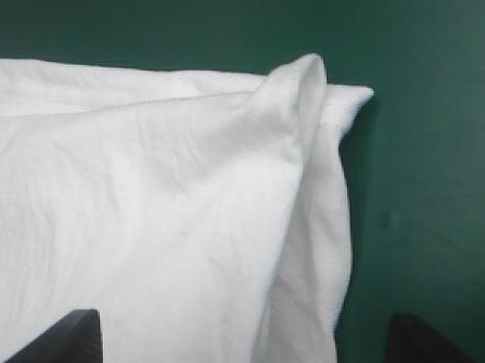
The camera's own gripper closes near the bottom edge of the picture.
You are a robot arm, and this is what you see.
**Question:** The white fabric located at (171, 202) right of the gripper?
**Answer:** nope

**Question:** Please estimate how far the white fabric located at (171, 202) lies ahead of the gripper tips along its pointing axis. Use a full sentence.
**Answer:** The along-axis distance from the fingertips to the white fabric located at (171, 202) works out to 0.105 m.

